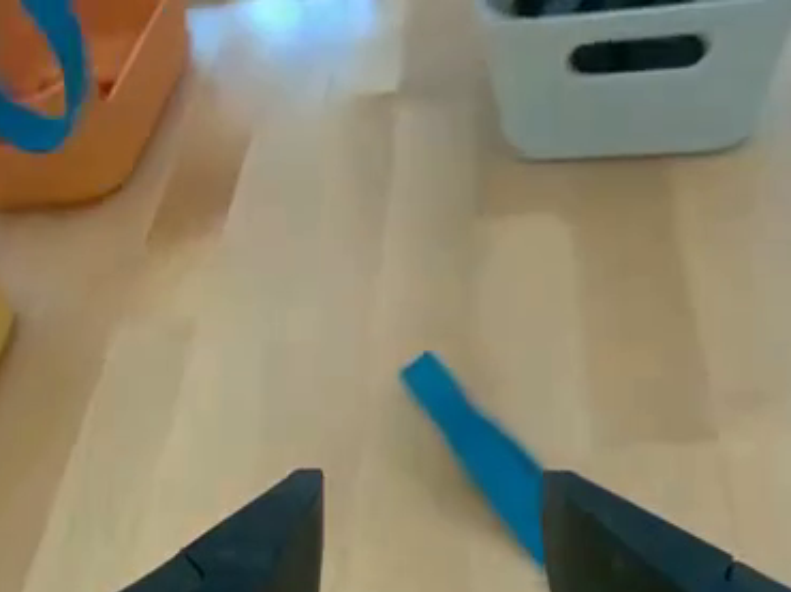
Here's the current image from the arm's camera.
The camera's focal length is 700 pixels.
fingertips nearer the orange basket @ (9,178) or the pale grey basket @ (661,110) - the pale grey basket
